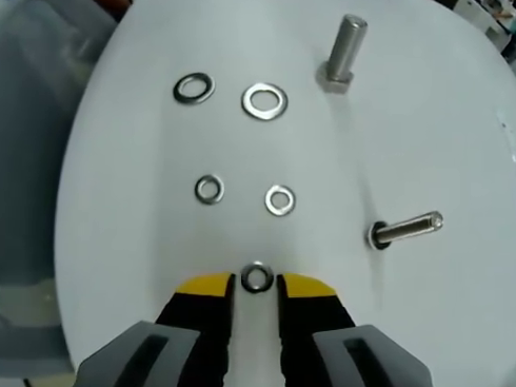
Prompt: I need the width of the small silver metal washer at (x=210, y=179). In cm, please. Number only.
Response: 2

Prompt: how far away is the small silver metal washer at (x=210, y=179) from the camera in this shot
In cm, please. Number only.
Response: 14

